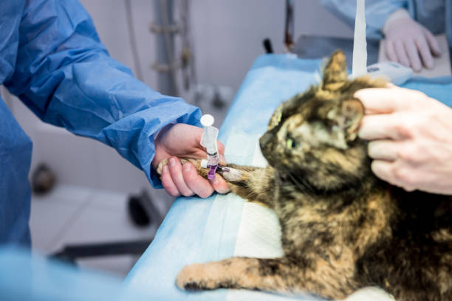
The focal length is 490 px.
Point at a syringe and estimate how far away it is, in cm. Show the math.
Location: (210, 144)
Edges: (207, 113), (213, 178)
Apparent size = sqrt((213 - 207)^2 + (178 - 113)^2) = 65 px
Physical size: about 6.8 cm
Depth = focal length * physical size / apparent size = 490 * 6.8 / 65 = 51.3 cm
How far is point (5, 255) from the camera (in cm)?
28.4
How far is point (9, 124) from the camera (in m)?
0.56
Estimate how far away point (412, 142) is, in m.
0.40
